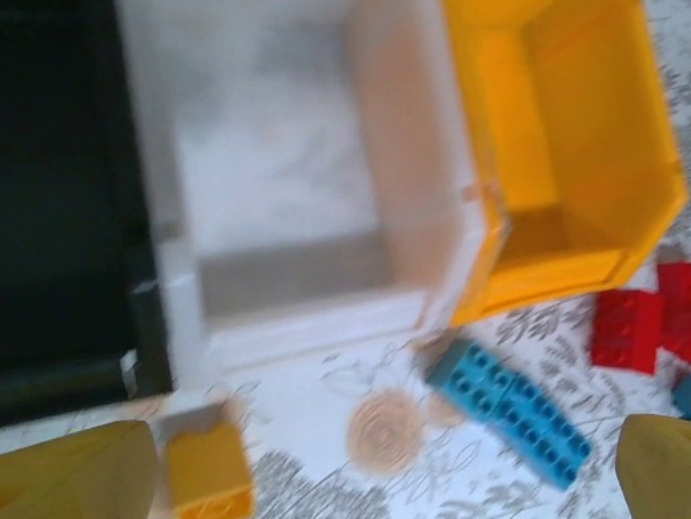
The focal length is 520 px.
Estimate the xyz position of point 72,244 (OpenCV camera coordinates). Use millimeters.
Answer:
(-115, -7, 226)

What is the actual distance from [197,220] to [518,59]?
0.216 m

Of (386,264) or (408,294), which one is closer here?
(408,294)

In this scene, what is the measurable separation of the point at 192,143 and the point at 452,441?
0.200 meters

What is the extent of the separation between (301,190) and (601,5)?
0.183m

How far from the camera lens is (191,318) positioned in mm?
179

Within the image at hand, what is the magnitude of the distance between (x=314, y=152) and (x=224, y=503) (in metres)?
0.166

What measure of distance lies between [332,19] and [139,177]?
156mm

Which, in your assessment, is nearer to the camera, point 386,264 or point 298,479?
point 298,479

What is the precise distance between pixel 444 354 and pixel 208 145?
0.160 m

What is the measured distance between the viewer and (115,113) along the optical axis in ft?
0.541

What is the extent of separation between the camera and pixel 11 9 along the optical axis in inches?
8.80

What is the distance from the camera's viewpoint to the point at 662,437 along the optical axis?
7.8 cm

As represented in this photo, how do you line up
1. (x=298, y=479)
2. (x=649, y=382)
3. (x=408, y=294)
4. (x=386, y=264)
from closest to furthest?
(x=408, y=294) < (x=298, y=479) < (x=386, y=264) < (x=649, y=382)

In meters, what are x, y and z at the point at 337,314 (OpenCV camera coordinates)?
(-0.003, 0.023, 0.215)

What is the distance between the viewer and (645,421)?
83mm

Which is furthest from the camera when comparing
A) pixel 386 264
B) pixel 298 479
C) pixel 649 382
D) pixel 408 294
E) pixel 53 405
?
pixel 649 382

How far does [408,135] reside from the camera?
233 millimetres

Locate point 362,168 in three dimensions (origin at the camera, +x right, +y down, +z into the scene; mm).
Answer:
(9, -48, 272)

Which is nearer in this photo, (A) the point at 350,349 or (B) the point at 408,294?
(B) the point at 408,294

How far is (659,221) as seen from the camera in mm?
251

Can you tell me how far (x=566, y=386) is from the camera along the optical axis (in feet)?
0.988

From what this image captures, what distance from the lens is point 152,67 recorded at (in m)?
0.170
